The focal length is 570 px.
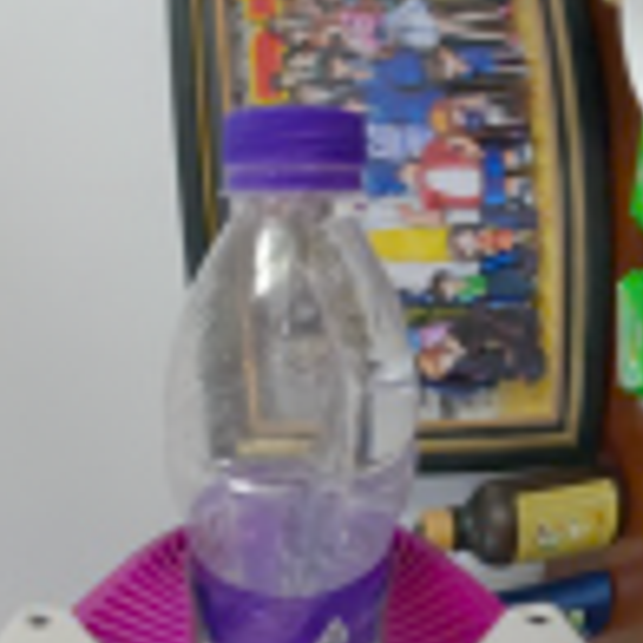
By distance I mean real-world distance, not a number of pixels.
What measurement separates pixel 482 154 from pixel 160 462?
414 mm

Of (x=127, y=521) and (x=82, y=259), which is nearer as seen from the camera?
(x=82, y=259)

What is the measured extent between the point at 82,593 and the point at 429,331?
507mm

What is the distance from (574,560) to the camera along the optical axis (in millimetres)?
492

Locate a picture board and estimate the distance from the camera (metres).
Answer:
(396,68), 0.414 metres

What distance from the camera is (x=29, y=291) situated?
0.516m

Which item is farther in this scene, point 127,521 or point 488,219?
point 127,521

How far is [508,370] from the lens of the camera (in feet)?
1.489

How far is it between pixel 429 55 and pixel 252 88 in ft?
0.477

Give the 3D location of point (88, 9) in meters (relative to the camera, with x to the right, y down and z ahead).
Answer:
(-0.221, -0.300, 0.459)

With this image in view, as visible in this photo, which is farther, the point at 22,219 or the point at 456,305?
the point at 22,219

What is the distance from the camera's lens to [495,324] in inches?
17.61

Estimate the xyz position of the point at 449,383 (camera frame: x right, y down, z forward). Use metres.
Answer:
(0.106, 0.051, 0.464)

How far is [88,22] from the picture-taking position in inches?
18.19

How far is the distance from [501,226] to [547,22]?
17.1 cm

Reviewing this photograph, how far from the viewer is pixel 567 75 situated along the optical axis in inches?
15.05

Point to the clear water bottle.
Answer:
[291, 462]

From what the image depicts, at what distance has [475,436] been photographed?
0.463 meters

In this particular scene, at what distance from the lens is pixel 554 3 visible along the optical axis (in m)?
0.372
